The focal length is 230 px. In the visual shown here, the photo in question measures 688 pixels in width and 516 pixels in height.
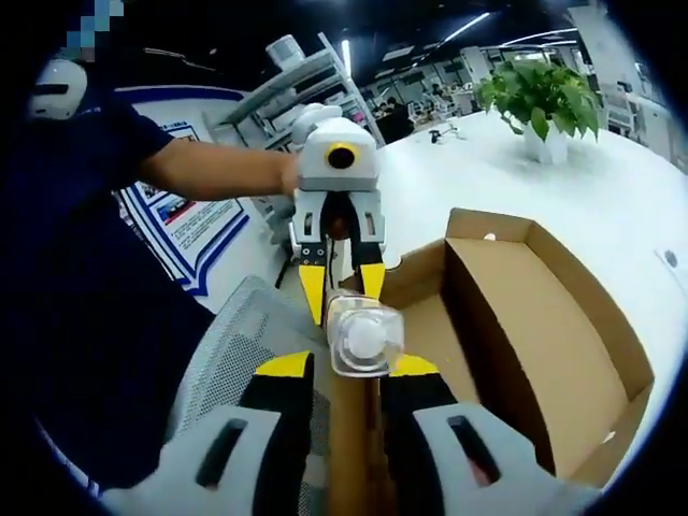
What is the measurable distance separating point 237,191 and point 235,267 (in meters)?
1.697

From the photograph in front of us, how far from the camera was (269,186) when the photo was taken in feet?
0.952

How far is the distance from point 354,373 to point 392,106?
6574 mm

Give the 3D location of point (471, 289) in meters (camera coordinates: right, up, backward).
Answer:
(0.132, -0.037, -0.209)

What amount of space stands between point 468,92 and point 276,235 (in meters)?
5.617

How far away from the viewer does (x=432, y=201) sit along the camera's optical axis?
541mm

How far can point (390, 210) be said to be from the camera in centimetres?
62.0

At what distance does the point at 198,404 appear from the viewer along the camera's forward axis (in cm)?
17.9

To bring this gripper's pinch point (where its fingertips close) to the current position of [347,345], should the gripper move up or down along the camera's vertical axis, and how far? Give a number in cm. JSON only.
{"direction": "up", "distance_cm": 2.0}

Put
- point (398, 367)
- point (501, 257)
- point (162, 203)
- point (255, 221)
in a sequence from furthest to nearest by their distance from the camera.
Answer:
point (255, 221) > point (162, 203) > point (501, 257) > point (398, 367)

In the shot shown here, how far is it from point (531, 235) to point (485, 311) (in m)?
0.180

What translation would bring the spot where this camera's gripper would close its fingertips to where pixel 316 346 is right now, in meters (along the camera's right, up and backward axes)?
(-0.057, -0.093, -0.214)

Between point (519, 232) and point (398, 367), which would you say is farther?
point (519, 232)

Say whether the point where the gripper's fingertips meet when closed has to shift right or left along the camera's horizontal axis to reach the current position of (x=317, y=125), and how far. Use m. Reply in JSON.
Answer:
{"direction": "left", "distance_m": 0.036}

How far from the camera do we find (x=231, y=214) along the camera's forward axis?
6.315 ft

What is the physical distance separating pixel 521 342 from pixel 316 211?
21.1 centimetres

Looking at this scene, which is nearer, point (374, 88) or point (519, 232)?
point (519, 232)

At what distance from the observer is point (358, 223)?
0.207 m

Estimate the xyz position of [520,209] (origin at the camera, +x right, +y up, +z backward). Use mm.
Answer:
(351, 91, -346)

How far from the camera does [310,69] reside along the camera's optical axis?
179.9cm

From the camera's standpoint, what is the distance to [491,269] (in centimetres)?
20.3

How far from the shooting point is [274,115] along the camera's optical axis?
320.5 cm

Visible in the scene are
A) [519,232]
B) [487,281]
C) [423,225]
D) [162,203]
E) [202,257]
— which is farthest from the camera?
[202,257]

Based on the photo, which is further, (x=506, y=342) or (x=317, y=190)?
(x=317, y=190)

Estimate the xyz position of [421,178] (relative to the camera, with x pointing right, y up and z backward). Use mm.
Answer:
(257, 252, -696)

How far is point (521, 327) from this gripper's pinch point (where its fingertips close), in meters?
0.135

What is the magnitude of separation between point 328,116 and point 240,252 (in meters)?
1.952
